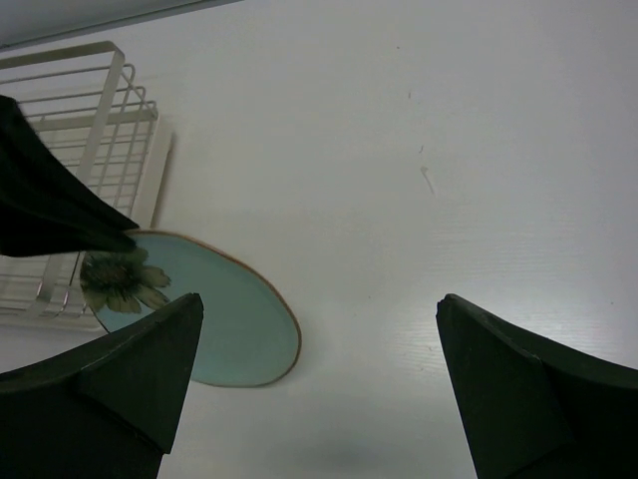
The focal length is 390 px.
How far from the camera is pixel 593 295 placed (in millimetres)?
343

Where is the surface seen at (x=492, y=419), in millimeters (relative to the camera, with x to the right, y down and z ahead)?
(44, 46, 102)

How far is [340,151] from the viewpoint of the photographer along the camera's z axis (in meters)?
0.458

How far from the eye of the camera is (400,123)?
44.8 centimetres

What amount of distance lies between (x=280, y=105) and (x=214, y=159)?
0.110 metres

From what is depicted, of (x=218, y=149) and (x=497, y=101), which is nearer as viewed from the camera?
(x=497, y=101)

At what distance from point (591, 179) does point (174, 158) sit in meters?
0.487

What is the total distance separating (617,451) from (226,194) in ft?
1.521

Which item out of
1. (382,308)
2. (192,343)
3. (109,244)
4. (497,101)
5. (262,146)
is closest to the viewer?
(192,343)

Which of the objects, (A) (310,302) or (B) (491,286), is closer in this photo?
(B) (491,286)

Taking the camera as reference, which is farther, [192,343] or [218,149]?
[218,149]

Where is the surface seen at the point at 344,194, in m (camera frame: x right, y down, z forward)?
(0.020, -0.056, 0.438)

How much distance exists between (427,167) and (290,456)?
1.054 feet

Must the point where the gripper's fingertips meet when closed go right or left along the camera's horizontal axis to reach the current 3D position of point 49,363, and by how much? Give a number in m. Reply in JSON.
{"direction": "left", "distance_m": 0.057}

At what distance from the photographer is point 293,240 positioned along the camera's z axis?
0.437m

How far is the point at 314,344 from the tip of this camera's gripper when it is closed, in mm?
259

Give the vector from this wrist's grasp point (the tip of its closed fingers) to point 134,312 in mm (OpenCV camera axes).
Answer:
(-152, 34, 165)

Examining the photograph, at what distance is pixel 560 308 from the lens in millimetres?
346

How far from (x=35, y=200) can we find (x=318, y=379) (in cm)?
27.6

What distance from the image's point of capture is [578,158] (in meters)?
0.383

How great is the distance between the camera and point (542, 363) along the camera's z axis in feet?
0.264

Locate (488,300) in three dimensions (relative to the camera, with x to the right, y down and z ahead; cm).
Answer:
(15.2, 5.3, 36.4)

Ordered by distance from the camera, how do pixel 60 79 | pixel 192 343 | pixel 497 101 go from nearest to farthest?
pixel 192 343 → pixel 497 101 → pixel 60 79

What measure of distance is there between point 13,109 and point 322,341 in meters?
0.301

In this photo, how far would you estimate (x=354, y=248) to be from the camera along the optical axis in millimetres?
415

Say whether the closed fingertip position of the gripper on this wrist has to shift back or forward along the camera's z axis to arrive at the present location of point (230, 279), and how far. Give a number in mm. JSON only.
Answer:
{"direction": "forward", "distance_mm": 146}

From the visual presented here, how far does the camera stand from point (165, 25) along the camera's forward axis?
2.043ft
